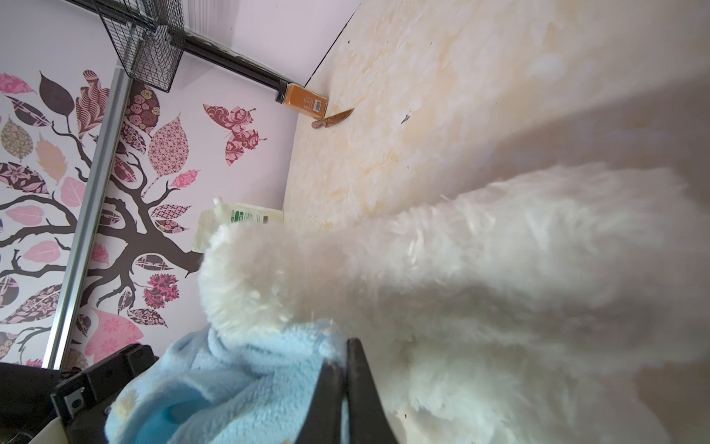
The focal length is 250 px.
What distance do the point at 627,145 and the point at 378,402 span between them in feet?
0.531

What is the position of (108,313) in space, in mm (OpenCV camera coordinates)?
(-581, 237, 612)

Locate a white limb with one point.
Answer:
(480, 269)

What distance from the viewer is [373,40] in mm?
405

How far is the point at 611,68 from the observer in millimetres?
134

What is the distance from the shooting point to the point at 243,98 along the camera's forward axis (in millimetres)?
780

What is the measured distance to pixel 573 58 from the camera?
15.1 cm

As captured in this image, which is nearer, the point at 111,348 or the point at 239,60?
the point at 111,348

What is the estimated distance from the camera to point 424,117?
261 millimetres

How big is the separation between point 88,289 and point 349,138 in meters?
0.712

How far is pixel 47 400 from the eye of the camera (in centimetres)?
24.4

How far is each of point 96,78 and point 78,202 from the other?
29.3cm

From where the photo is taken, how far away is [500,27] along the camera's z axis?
20.0 centimetres

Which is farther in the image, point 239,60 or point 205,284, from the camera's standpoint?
point 239,60

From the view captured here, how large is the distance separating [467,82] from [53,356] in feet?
2.997

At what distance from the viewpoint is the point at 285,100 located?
52.0 centimetres

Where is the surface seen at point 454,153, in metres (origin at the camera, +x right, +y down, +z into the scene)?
(0.096, -0.047, 0.218)

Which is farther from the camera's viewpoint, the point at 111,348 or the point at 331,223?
the point at 111,348
